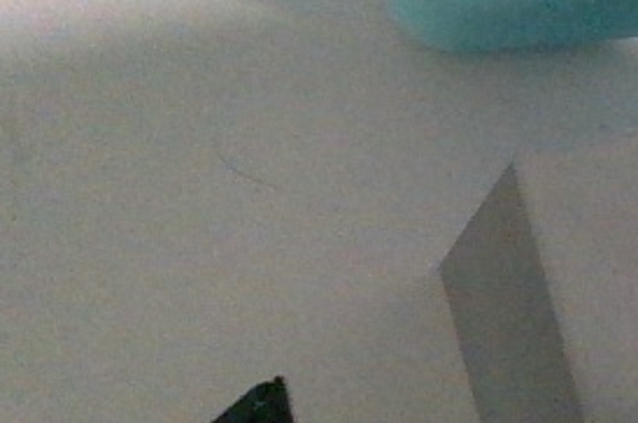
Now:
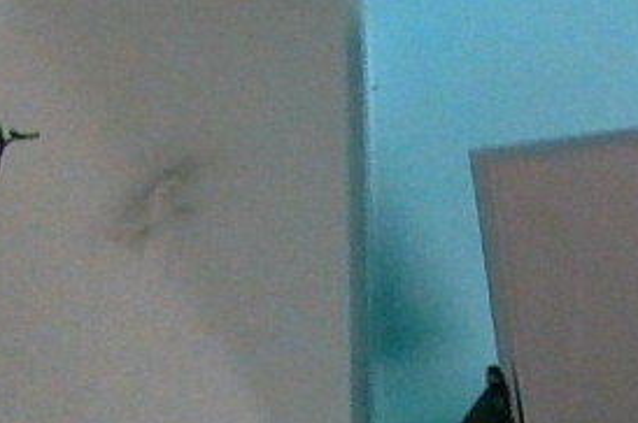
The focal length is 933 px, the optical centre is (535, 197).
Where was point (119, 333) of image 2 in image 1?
out of view
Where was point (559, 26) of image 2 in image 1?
out of view
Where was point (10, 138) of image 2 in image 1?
out of view
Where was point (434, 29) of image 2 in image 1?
out of view
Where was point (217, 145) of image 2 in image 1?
out of view
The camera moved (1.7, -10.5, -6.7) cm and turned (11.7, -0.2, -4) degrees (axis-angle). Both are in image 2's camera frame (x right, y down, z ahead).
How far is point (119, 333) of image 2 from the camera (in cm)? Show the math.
Match in image 1: out of view, so can't triangulate
Depth ≈ 25.3 cm
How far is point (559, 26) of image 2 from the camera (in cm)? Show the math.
Match in image 1: out of view, so can't triangulate
Depth ≈ 31.2 cm
